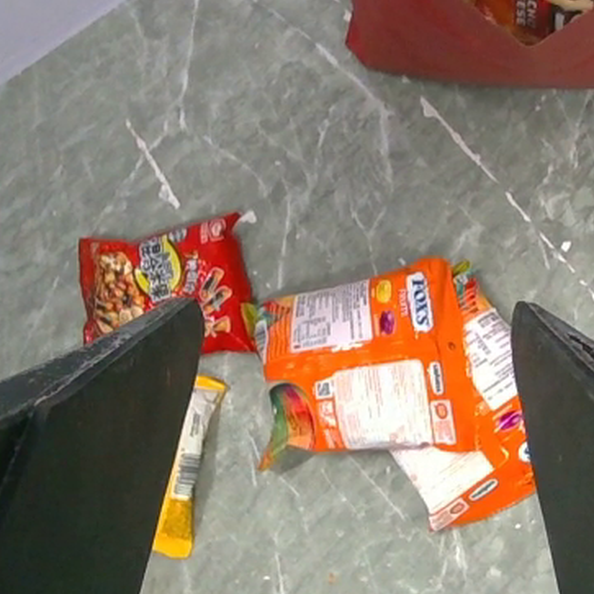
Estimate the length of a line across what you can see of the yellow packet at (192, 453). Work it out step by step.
Real size ≈ 13.0 cm
Opposite edges: (170, 557), (209, 377)
Size in pixels = √((209 - 170)² + (557 - 377)²) = 184 px
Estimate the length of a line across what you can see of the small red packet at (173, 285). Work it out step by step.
Real size ≈ 13.6 cm
Opposite edges: (82, 292), (247, 281)
Size in pixels = √((247 - 82)² + (292 - 281)²) = 165 px
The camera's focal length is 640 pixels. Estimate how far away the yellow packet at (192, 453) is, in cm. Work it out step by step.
Depth = focal length · real size / size in pixels = 640 · 13.0 / 184 = 45.2 cm
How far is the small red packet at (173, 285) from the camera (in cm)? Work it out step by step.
Depth = focal length · real size / size in pixels = 640 · 13.6 / 165 = 52.8 cm
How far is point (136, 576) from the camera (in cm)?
11.2
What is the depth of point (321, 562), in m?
0.46
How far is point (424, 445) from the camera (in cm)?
43.0
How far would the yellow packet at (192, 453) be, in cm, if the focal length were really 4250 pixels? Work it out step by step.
Depth = focal length · real size / size in pixels = 4250 · 13.0 / 184 = 300.3 cm
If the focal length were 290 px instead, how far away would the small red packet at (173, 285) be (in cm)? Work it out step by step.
Depth = focal length · real size / size in pixels = 290 · 13.6 / 165 = 23.9 cm
